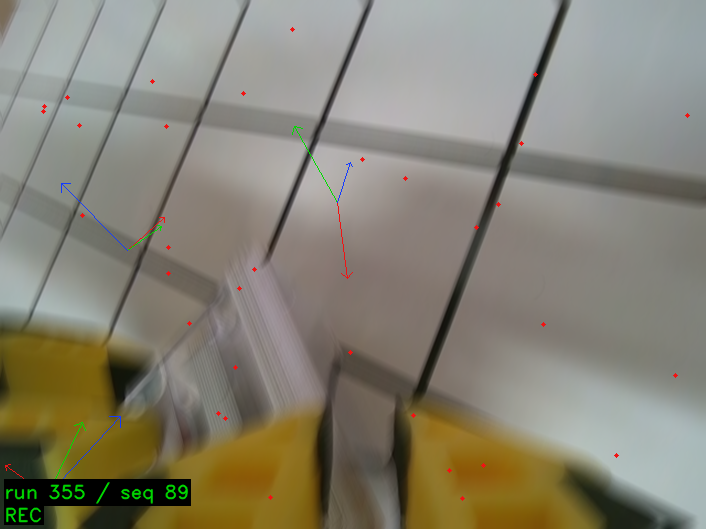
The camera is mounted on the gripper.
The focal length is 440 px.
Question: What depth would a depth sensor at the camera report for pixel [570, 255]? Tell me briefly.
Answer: 155 mm, roughly.

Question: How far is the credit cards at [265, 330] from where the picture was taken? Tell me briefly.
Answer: 116 mm.

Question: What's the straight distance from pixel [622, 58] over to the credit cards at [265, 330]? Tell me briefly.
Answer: ~163 mm

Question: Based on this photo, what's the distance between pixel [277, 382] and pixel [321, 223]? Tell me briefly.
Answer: I'd say 114 mm.

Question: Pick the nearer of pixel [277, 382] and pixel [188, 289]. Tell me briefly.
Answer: Pixel [277, 382] is closer to the camera.

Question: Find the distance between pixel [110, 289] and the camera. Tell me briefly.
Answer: About 283 mm from the camera.

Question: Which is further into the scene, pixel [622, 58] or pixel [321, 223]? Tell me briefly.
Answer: Probably pixel [321, 223].

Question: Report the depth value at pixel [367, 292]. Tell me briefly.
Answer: It's 191 mm away.

